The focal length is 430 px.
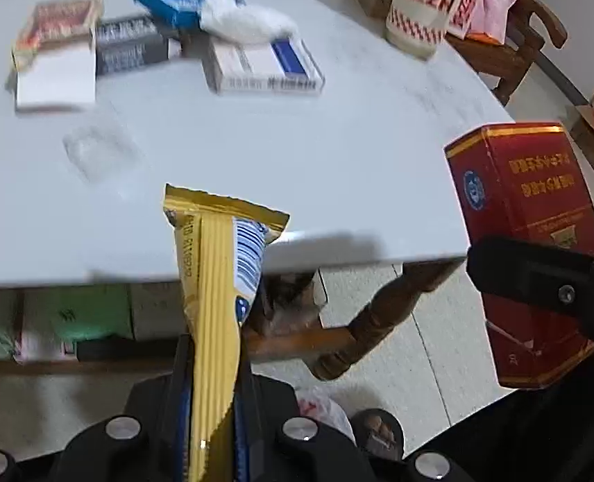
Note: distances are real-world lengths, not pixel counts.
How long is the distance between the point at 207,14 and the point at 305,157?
0.436 feet

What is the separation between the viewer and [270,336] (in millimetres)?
577

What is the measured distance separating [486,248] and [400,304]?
0.425 meters

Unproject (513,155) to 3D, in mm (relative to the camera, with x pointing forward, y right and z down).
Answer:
(128, 74, -28)

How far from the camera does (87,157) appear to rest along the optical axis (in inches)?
9.38

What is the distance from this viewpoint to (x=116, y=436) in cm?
6.9

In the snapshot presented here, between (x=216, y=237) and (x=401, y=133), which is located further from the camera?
(x=401, y=133)

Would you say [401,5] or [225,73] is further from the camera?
[401,5]

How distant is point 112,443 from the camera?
0.067 m

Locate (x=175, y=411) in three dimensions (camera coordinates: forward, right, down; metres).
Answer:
(0.081, -0.024, 0.036)

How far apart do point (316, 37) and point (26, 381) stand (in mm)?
670

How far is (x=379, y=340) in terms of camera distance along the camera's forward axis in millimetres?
608

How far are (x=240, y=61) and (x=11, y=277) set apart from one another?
226 millimetres

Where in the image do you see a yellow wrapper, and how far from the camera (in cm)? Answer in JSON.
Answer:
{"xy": [216, 320], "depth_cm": 9.9}

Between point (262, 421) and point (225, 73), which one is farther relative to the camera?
point (225, 73)

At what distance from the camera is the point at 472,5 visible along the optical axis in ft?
1.178

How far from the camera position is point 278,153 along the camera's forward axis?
0.285 meters

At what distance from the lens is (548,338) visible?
0.118 m
